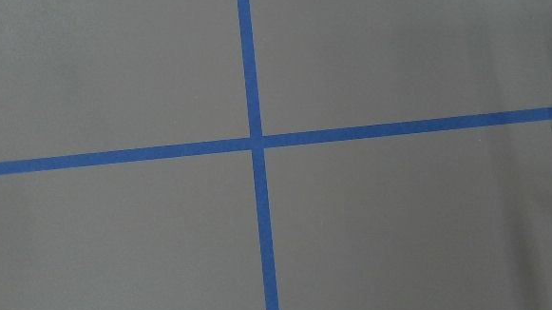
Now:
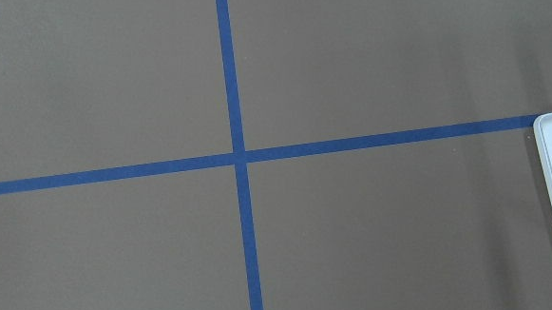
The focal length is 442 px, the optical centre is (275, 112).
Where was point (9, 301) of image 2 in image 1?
[16, 284]
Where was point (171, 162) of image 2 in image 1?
[186, 145]
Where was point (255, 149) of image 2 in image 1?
[272, 134]
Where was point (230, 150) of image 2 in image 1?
[246, 135]
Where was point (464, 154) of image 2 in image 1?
[489, 145]
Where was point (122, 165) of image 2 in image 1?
[135, 147]
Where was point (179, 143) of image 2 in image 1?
[194, 125]
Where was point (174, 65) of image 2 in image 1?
[190, 44]
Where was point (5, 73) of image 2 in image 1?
[15, 49]
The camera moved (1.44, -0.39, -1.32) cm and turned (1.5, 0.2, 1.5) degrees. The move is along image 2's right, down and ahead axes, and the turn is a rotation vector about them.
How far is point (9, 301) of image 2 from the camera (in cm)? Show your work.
In image 1: (16, 284)
Lens distortion: small
Corrected for the turn = (16, 284) rotated by (-1.5, -0.2, -1.5) degrees = (16, 305)
Shift in x = 16 − 9 = 7 px, too small to triangulate
Depth ≈ 35.4 cm
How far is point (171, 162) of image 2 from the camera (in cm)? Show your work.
In image 1: (186, 145)
Lens distortion: small
Corrected for the turn = (186, 145) rotated by (-1.5, -0.2, -1.5) degrees = (185, 159)
Shift in x = 185 − 171 = 14 px
Pixels from centre = 185 − 275 = -90 px
Depth = (focal length × move right − pixels from centre × move ahead) / shift = (442 × 1.44 − (-90) × (-1.32)) / 14 = (636.48 − 118.8) / 14 = 517.68 / 14 = 37.0 cm
